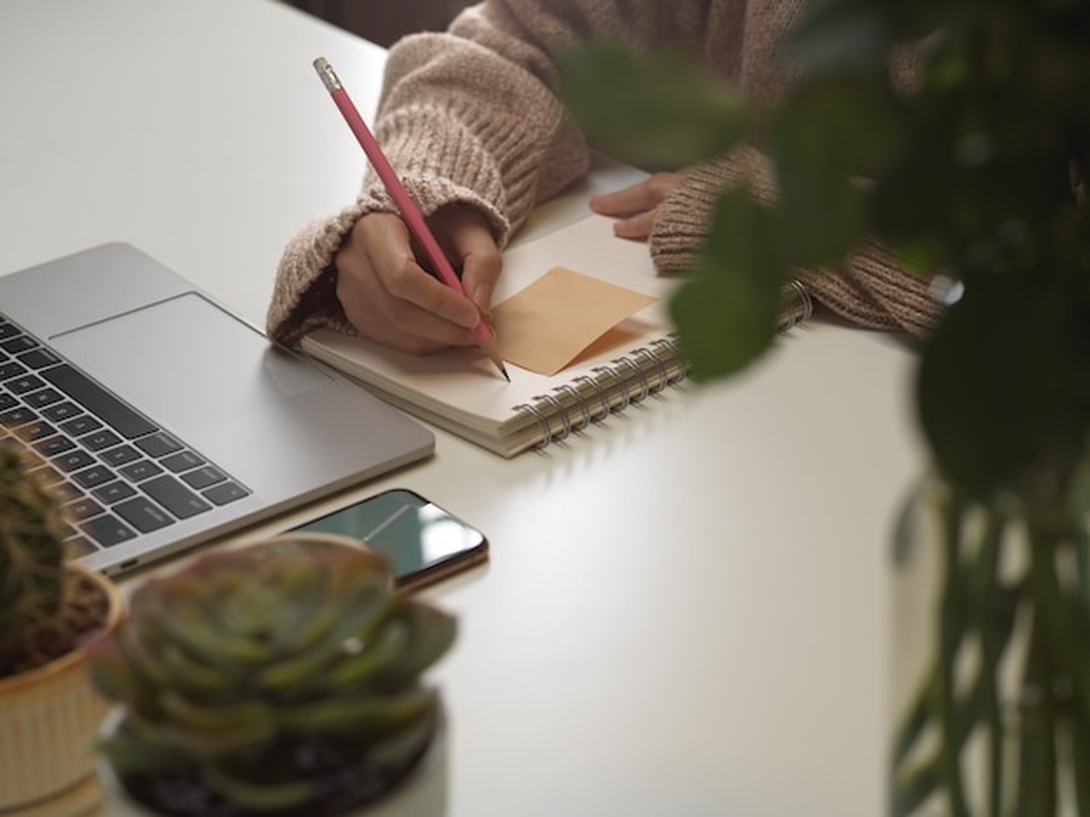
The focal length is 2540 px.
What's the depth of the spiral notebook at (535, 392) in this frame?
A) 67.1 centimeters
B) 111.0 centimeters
B
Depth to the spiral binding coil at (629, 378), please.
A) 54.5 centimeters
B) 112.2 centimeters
B
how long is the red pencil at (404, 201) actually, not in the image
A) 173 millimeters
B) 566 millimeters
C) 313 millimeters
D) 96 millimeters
A
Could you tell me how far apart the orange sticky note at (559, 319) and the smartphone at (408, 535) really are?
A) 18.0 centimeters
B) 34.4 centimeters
A
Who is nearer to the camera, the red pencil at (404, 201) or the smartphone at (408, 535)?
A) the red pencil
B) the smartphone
B
